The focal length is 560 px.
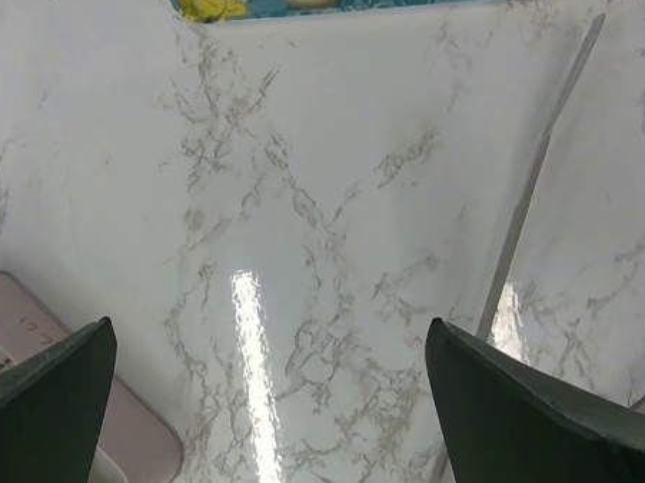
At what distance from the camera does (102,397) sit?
13.4 cm

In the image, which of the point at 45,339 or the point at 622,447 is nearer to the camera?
the point at 622,447

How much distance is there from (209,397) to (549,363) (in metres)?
0.182

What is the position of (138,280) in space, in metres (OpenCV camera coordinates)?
(-0.110, 0.024, 0.326)

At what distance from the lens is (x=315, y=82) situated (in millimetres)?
304

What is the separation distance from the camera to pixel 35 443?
3.77 inches

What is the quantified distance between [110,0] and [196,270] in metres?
0.172

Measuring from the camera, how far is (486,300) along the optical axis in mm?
286

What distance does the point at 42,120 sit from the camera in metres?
0.340

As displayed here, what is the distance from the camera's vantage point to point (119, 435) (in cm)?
28.6

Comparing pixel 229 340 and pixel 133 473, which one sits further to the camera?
pixel 229 340

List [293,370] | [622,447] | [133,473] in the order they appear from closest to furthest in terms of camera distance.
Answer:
1. [622,447]
2. [133,473]
3. [293,370]

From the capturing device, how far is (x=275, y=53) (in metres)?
0.309

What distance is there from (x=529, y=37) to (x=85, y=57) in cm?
25.1

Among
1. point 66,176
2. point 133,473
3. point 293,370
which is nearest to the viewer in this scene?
point 133,473

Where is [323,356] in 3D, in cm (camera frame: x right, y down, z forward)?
(0.0, 6.2, 30.3)

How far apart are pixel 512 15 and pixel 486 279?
5.13 inches

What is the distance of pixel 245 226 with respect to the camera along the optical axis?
1.023ft

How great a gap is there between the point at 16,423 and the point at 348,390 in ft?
0.741

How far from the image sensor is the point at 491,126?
0.286 m

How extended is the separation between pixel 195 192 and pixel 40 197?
10.7cm

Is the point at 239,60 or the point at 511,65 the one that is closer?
the point at 511,65

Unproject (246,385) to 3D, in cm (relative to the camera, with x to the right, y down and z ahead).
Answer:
(-4.3, 8.1, 31.1)
